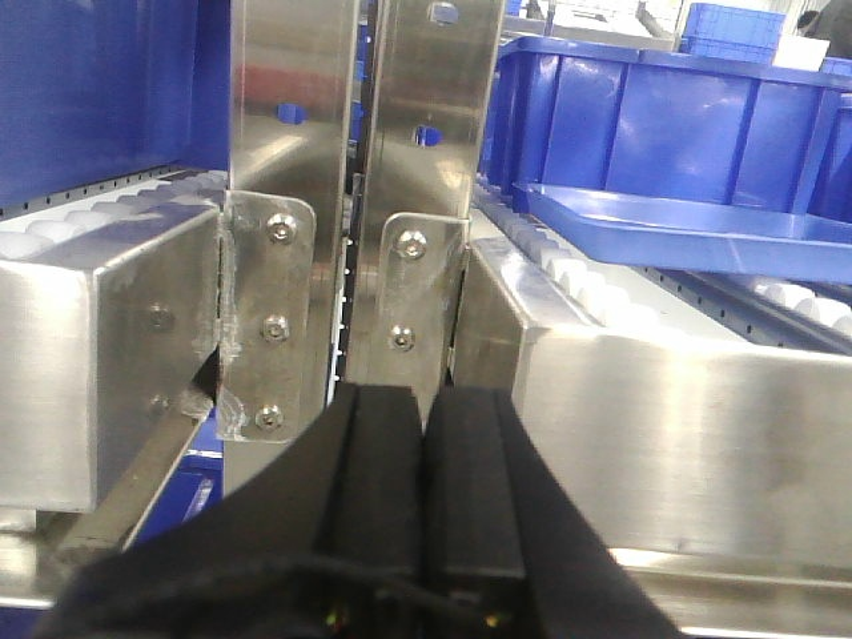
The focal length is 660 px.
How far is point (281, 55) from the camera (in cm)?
26.0
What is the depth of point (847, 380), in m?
0.189
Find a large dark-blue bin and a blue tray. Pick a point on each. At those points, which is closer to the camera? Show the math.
Large dark-blue bin: pixel (723, 132), depth ≈ 69.3 cm
Blue tray: pixel (774, 249), depth ≈ 45.5 cm
Depths: 45.5 < 69.3
Answer: blue tray
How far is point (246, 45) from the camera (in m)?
0.262
